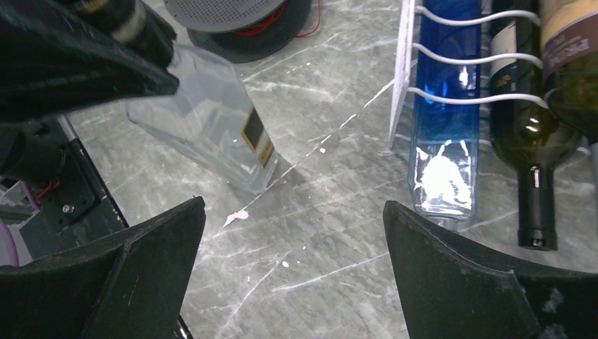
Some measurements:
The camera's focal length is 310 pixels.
- Say whether the arm needs to shift left or right to align with the bottle at <443, 157>. Tell me briefly.
- Right!
- From the tips of the fingers, how far forward along the approach axis is the brown label at <574, 42>? Give it in mm. Tell me briefly.
- 114 mm.
- Give me the side offset to the brown label at <574, 42>, measured from the fingertips. Give it in mm. Tell me briefly.
- 187 mm right or so.
- How far does the hand need to go straight ahead to be even with the bottle at <443, 157>? Give it in mm. Tell me briefly.
- Roughly 109 mm.
